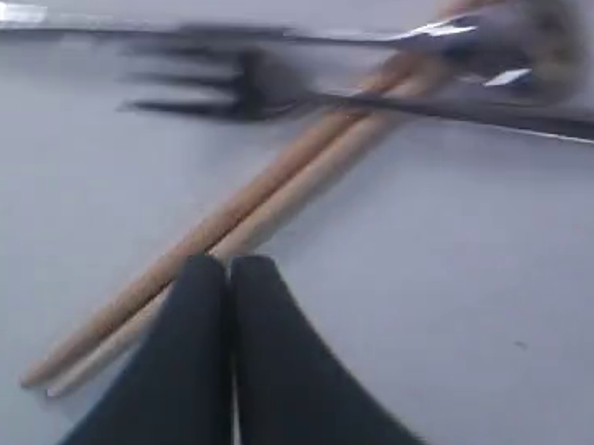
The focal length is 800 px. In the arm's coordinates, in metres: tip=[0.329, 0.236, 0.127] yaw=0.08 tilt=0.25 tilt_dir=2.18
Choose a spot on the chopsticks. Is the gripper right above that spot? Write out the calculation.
Chopsticks: at (349, 134)
Where the gripper would land: (259, 188)
Error right in the image ≈ 0.027 m
Error up in the image ≈ 0.018 m
Image right, in the arm's axes = (cos(yaw), sin(yaw)) = (cos(0.08), sin(0.08)) = (0.997, 0.080)
Image up, in the arm's axes = (-sin(yaw), cos(yaw)) = (-0.080, 0.997)
Move = error right * image right + error up * image up = 0.027 * (0.997, 0.080) + 0.018 * (-0.080, 0.997) = (0.025, 0.020) m
New position = tip + move = (0.329, 0.236) + (0.025, 0.020) = (0.354, 0.256) m
Length of the move = sqrt(0.025^2 + 0.020^2) = 0.032 m
Lined up (within 0.02 m)? 0.032 >= 0.02, so no
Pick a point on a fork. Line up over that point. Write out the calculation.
Fork: at (234, 85)
Where the gripper would land: (259, 188)
Error right in the image ≈ -0.008 m
Error up in the image ≈ 0.032 m
Image right, in the arm's axes = (cos(yaw), sin(yaw)) = (cos(0.08), sin(0.08)) = (0.997, 0.080)
Image up, in the arm's axes = (-sin(yaw), cos(yaw)) = (-0.080, 0.997)
Move = error right * image right + error up * image up = -0.008 * (0.997, 0.080) + 0.032 * (-0.080, 0.997) = (-0.011, 0.031) m
New position = tip + move = (0.329, 0.236) + (-0.011, 0.031) = (0.318, 0.267) m
Length of the move = sqrt((-0.011)^2 + 0.031^2) = 0.033 m
Lined up before the move (within 0.02 m)? 0.033 >= 0.02, so no
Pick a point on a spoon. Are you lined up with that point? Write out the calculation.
Spoon: at (521, 48)
Where the gripper would land: (259, 188)
Error right in the image ≈ 0.074 m
Error up in the image ≈ 0.044 m
Image right, in the arm's axes = (cos(yaw), sin(yaw)) = (cos(0.08), sin(0.08)) = (0.997, 0.080)
Image up, in the arm's axes = (-sin(yaw), cos(yaw)) = (-0.080, 0.997)
Move = error right * image right + error up * image up = 0.074 * (0.997, 0.080) + 0.044 * (-0.080, 0.997) = (0.070, 0.050) m
New position = tip + move = (0.329, 0.236) + (0.070, 0.050) = (0.399, 0.286) m
Length of the move = sqrt(0.070^2 + 0.050^2) = 0.086 m
Lined up (within 0.02 m)? 0.086 >= 0.02, so no
